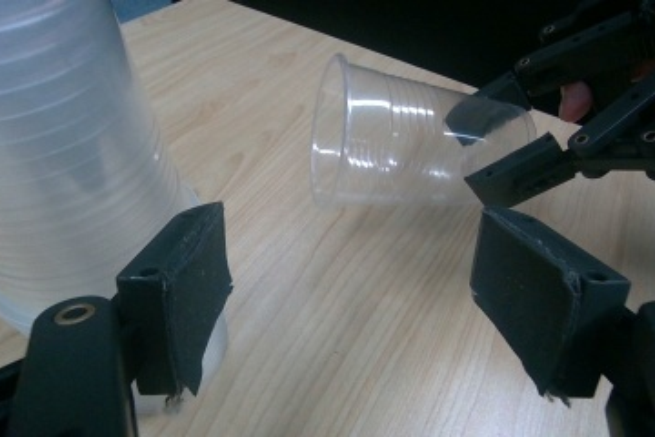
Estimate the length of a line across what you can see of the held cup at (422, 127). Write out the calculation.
Real size: about 5.7 cm
Edges: (401, 203), (435, 86)
Size in pixels = sqrt((435 - 401)^2 + (203 - 86)^2) = 122 px
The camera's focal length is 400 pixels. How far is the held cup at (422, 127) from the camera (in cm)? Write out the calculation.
Distance = focal length * real size / size in pixels = 400 * 5.7 / 122 = 18.7 cm
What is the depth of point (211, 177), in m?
0.288
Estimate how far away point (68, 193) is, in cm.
9.2
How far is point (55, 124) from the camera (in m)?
0.083
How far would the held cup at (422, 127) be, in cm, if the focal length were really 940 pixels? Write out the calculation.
Distance = focal length * real size / size in pixels = 940 * 5.7 / 122 = 43.9 cm
